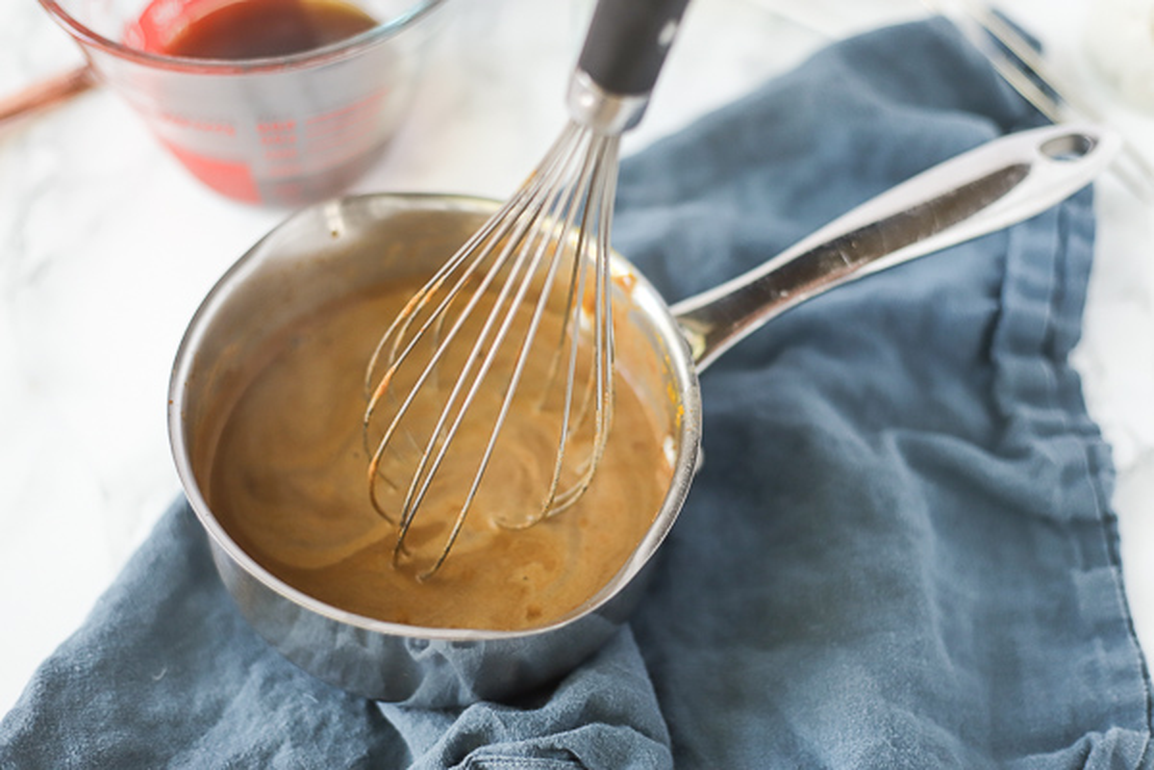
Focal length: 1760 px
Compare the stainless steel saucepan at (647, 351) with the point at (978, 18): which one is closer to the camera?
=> The stainless steel saucepan at (647, 351).
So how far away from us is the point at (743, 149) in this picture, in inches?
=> 25.3 inches.
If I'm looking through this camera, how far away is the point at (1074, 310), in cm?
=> 60.6 centimetres.
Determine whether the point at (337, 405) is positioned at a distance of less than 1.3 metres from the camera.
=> Yes.
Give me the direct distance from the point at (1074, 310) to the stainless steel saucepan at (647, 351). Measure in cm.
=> 16.0 centimetres.
